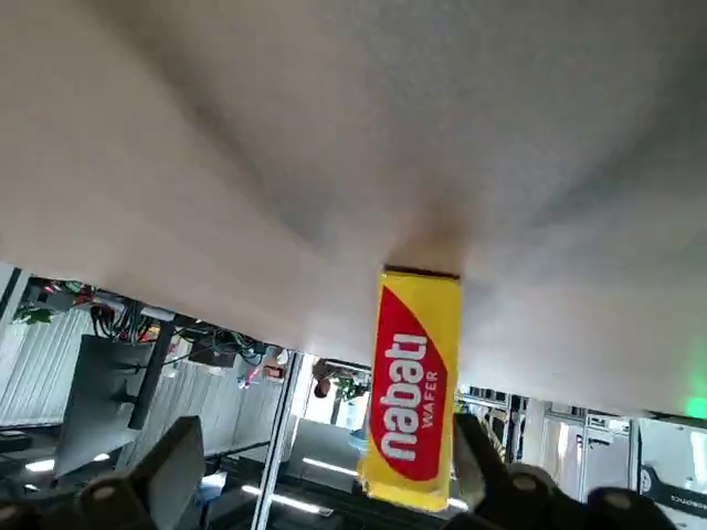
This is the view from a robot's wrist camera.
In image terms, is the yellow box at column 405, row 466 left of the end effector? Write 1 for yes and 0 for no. 0
